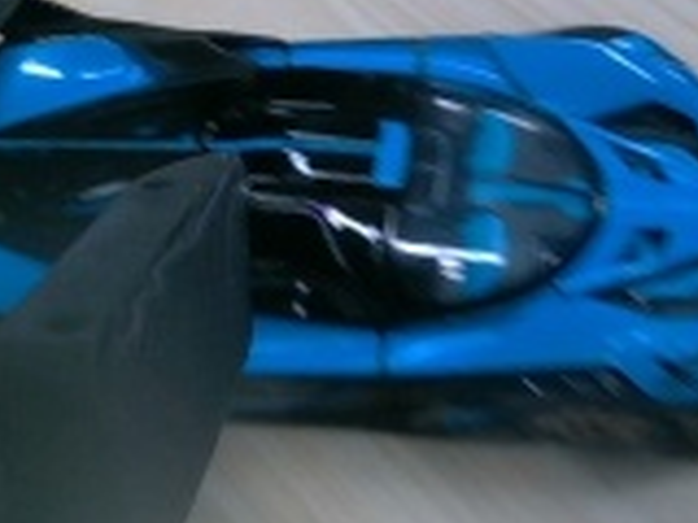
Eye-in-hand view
**how much deeper in the frame is pixel column 285, row 28 than pixel column 639, row 294**
About 6.5 cm.

**how much deeper in the frame is pixel column 612, row 337 than pixel column 233, row 337**
About 4.4 cm.

**What's the distance from my viewpoint to pixel column 211, row 128?**
About 15.1 cm.

**From where this photo was taken, how far away is pixel column 634, row 499?**
About 14.5 cm.

**Depth estimate for pixel column 569, row 163, please.**
About 14.7 cm.

**How far from pixel column 639, row 294 is pixel column 634, row 499?**
About 3.2 cm.

**Kindly provide the distance between pixel column 211, row 128 and pixel column 285, row 28.**
About 5.9 cm.

